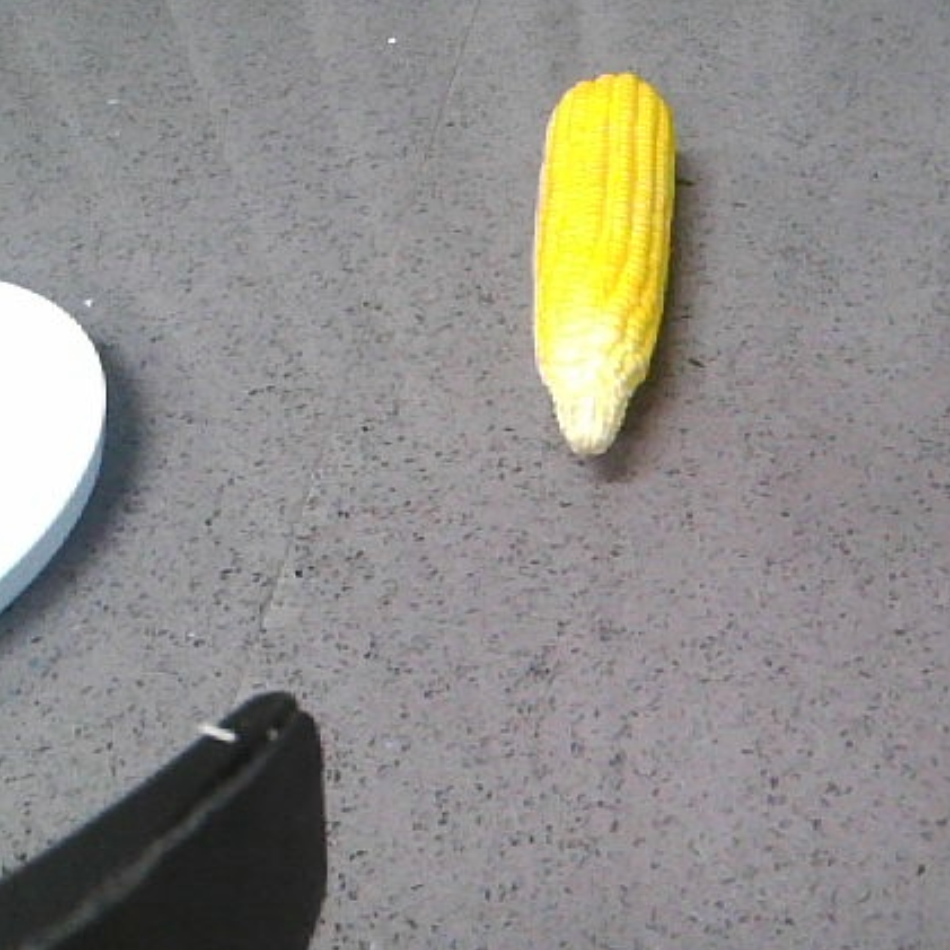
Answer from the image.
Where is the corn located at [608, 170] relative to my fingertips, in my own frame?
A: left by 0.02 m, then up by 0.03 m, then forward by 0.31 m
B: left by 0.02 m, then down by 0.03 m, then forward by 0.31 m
A

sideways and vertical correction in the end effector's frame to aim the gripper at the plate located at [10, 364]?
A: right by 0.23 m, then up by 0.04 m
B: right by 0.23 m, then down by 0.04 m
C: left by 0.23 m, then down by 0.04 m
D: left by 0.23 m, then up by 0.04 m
C

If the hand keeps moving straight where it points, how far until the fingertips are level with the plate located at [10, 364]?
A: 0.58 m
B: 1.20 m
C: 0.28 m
C

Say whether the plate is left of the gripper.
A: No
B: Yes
B

